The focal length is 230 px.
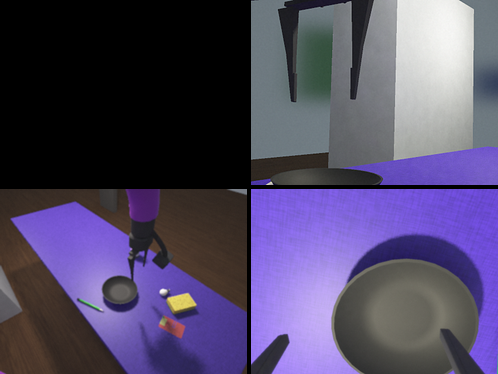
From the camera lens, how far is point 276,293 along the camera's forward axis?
0.861 feet

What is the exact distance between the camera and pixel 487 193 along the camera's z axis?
213mm

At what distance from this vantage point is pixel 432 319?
0.257m

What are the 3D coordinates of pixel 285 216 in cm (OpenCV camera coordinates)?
(-8.9, -6.5, 23.2)

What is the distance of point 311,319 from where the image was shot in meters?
0.271

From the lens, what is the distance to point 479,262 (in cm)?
23.6

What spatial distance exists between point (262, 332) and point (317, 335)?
6.7cm

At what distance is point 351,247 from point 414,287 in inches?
3.15

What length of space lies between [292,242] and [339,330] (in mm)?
104

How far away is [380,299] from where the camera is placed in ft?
0.830

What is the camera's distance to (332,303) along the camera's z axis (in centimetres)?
26.2

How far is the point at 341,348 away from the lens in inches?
9.80

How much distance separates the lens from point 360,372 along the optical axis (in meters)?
0.257

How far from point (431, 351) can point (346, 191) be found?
7.74 inches

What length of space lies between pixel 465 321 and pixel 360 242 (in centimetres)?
13.8

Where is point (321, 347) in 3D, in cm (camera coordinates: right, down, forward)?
(-6.6, 8.2, 28.5)

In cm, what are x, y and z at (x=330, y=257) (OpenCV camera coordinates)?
(-4.7, -2.6, 24.4)

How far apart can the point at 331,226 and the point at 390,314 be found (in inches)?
4.54
